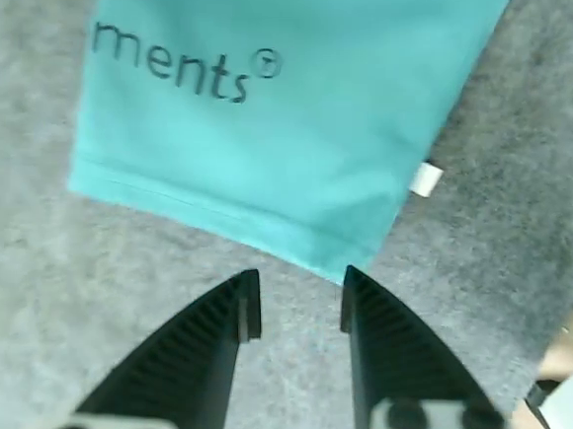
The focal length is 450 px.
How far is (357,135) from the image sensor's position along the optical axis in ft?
0.621

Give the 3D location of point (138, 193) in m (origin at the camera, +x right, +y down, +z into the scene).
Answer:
(-0.070, -0.010, 0.212)

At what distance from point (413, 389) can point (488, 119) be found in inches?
5.55

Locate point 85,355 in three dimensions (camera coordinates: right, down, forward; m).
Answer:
(-0.114, 0.080, 0.255)

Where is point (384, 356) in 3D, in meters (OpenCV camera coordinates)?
(0.021, 0.030, 0.095)

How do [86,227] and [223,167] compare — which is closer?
[223,167]

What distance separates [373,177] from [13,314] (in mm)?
211

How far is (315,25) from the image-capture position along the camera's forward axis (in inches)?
6.97

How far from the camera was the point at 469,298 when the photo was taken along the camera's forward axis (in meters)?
0.218

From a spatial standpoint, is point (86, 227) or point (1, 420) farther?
point (1, 420)

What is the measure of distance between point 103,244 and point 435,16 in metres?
0.186

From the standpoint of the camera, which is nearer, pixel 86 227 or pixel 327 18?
pixel 327 18

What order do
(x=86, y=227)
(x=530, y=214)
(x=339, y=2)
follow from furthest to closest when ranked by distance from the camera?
(x=86, y=227), (x=530, y=214), (x=339, y=2)

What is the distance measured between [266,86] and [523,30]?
0.104m

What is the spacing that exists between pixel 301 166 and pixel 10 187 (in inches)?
5.80

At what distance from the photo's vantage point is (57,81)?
20.2 centimetres

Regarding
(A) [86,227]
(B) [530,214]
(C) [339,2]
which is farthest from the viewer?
(A) [86,227]

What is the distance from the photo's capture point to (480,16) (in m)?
0.171

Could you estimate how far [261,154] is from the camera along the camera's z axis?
7.77 inches

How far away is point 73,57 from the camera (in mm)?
197

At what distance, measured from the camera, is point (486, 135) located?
0.624ft

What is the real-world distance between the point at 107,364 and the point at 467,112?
230mm

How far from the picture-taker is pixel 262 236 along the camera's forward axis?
212 millimetres
